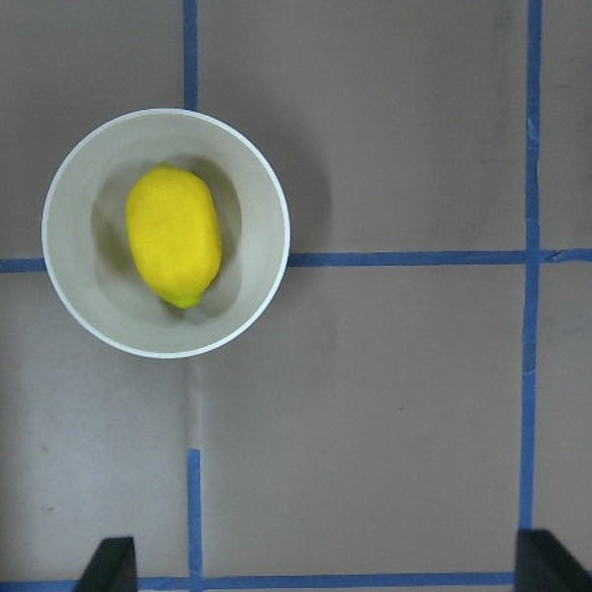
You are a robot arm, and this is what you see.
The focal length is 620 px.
What advance is still needed to bring the fingertips level with the lemon?
24.3 cm
To reach the bowl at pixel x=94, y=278, how far do I go left or right, up or down, forward or back?
13.4 cm to the left, 5.8 cm up, 26.6 cm forward
How far laterally do the gripper fingers have to travel to be aligned with the lemon?
7.7 cm to the left
In the eye-in-hand camera, how far vertically is the lemon from the gripper's approach line?
9.4 cm up
